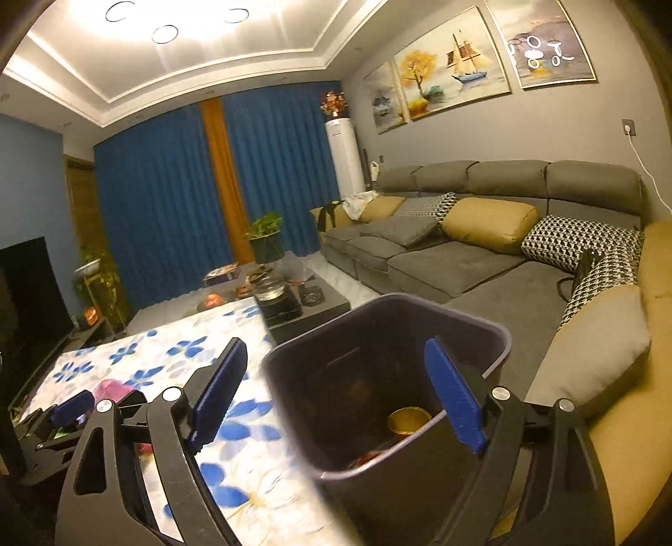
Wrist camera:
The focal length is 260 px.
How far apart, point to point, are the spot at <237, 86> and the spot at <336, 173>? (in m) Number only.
1.81
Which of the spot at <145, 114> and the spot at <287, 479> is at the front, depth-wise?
spot at <287, 479>
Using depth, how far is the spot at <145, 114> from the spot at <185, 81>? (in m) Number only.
0.66
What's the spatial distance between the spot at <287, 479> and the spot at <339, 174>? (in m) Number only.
3.34
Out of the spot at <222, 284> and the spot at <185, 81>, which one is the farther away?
spot at <185, 81>
